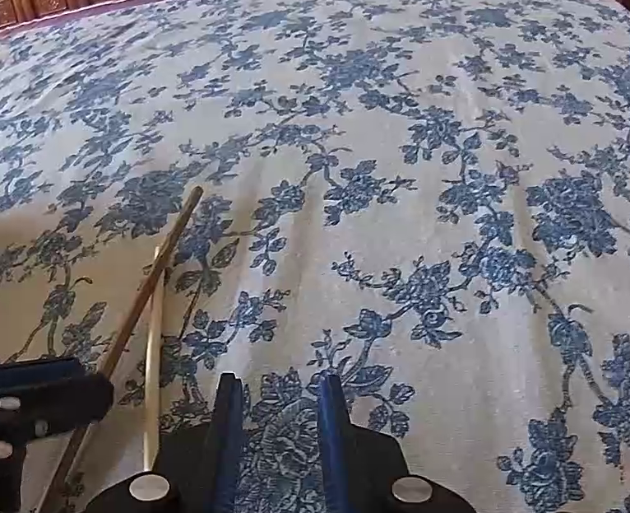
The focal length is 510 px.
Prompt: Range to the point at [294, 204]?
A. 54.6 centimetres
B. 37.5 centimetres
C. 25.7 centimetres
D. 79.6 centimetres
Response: C

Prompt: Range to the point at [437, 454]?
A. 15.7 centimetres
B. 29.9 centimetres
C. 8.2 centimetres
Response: A

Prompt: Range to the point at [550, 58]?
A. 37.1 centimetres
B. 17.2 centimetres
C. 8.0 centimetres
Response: A

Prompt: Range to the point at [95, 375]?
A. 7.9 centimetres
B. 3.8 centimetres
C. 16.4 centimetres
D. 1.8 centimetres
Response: C

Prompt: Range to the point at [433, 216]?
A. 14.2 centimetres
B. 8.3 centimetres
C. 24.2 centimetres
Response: C

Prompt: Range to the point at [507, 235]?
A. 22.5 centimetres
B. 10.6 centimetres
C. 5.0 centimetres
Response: A

